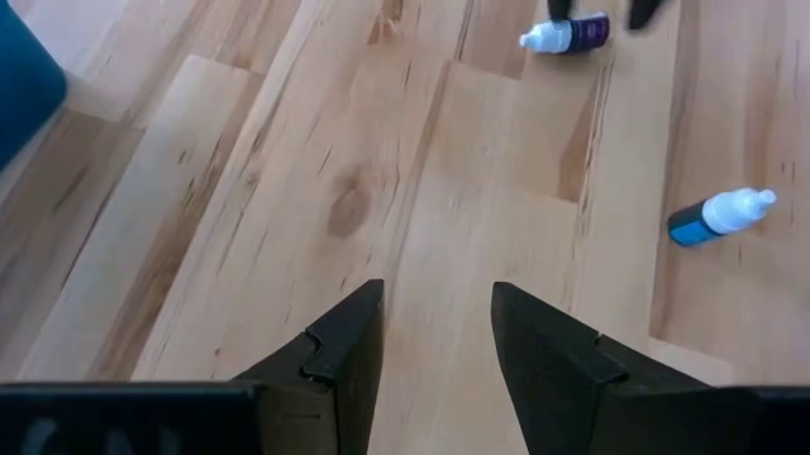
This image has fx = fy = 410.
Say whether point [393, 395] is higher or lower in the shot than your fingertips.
Lower
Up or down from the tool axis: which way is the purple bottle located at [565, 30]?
Up
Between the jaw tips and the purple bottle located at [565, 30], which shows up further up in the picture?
The purple bottle located at [565, 30]
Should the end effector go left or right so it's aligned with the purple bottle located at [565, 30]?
Right
